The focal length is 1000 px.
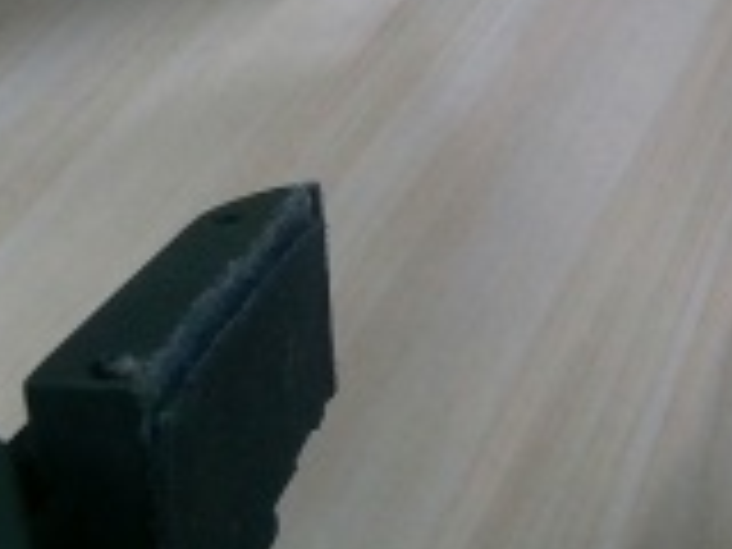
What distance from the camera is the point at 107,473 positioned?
7.2 centimetres

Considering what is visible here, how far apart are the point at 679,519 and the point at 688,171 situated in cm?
6.0

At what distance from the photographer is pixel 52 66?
188 millimetres

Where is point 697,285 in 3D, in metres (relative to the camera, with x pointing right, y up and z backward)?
(0.053, -0.002, -0.155)

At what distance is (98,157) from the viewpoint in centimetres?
17.8

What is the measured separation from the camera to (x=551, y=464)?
0.475 feet

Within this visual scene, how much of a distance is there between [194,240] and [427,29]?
108 mm

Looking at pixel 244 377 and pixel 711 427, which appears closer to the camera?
pixel 244 377

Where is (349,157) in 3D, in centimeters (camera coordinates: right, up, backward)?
(-0.2, 2.0, -17.3)

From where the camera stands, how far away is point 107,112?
182 mm

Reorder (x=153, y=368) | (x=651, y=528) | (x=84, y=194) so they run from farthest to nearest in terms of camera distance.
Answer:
(x=84, y=194), (x=651, y=528), (x=153, y=368)

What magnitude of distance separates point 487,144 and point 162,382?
0.110m

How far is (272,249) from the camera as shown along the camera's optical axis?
87 mm

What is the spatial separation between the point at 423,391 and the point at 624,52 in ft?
0.244

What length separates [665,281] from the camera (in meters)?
0.156

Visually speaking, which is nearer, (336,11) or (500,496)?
(500,496)

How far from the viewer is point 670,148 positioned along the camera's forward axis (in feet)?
0.548

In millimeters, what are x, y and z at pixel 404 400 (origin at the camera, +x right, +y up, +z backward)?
(6, -18, -152)

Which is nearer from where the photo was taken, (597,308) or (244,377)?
(244,377)

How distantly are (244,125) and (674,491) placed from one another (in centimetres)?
9.4

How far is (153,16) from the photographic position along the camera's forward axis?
19.1 centimetres

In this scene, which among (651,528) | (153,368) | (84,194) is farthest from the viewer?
(84,194)
